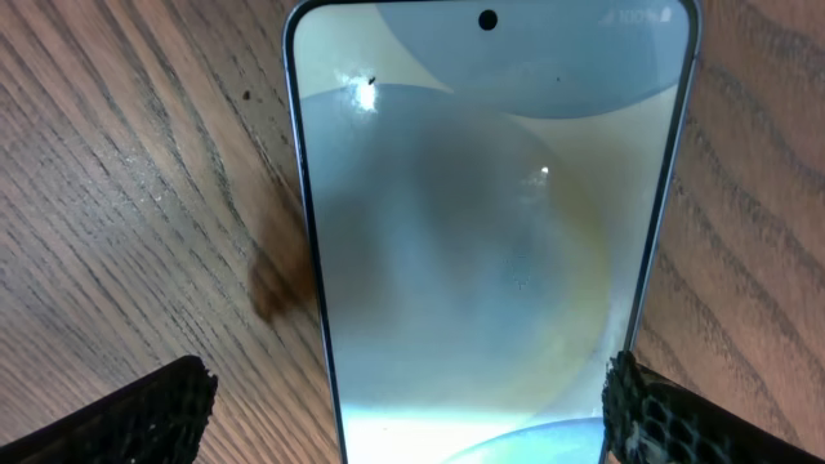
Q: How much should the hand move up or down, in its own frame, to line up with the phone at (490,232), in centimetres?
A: You'd move 3.3 centimetres up.
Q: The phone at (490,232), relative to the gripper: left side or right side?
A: Easy: right.
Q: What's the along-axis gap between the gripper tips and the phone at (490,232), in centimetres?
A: Roughly 1.0 centimetres.
